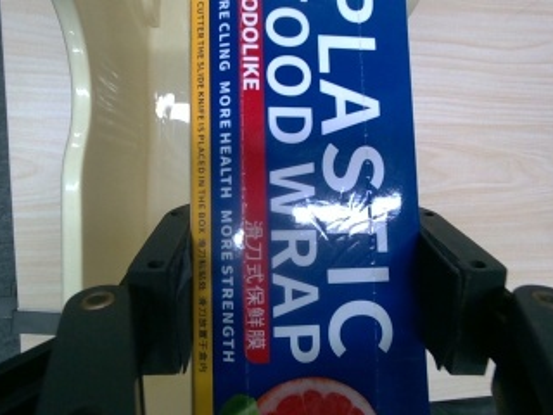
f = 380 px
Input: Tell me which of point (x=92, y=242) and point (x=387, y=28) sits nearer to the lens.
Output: point (x=387, y=28)
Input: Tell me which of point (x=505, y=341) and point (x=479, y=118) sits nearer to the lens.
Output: point (x=505, y=341)
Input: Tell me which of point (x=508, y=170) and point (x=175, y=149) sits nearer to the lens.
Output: point (x=175, y=149)
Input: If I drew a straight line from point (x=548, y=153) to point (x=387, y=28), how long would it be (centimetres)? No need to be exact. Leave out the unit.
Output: 39
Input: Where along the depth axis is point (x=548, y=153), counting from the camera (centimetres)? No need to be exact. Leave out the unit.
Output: 40
